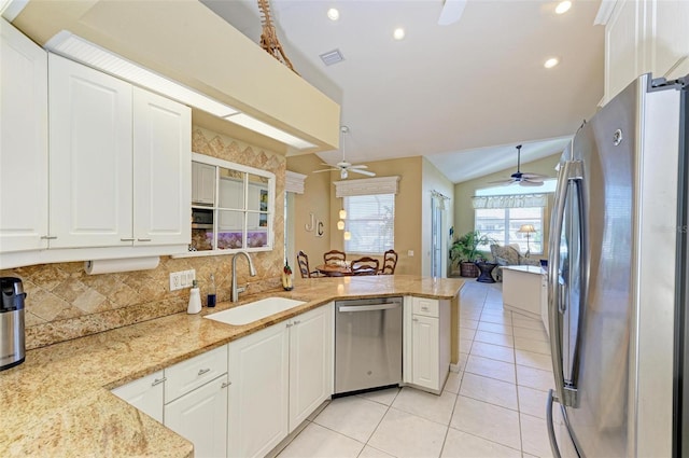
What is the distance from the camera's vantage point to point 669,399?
0.69 meters

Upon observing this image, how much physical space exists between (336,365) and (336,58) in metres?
3.07

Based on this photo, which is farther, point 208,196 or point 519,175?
point 519,175

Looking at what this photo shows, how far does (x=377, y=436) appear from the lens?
6.64 feet

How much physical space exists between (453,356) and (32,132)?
11.4 ft

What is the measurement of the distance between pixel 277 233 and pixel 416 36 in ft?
7.74

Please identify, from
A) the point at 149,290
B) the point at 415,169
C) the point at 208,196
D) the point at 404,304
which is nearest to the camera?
the point at 149,290

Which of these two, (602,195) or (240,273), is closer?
(602,195)

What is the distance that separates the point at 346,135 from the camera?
5.05 meters

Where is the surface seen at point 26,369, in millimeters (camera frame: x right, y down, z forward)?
(-1265, 556, 1121)

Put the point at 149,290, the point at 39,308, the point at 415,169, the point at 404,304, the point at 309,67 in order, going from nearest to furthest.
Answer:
1. the point at 39,308
2. the point at 149,290
3. the point at 404,304
4. the point at 309,67
5. the point at 415,169

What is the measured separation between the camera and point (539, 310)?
466 centimetres

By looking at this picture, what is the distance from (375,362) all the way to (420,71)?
10.5 feet

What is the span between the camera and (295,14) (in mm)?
2410

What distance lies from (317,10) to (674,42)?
7.60 feet

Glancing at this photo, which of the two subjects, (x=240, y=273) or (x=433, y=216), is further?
(x=433, y=216)

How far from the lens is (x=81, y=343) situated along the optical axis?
1.39 meters

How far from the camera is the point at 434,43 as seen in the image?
2.86 metres

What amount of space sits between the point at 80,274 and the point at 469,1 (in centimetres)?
336

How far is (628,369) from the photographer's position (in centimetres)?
73

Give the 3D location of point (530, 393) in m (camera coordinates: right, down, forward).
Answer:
(1.71, 1.51, 2.59)

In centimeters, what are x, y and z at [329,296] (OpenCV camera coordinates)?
(-12, 56, 235)

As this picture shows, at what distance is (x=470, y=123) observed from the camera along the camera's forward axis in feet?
14.3
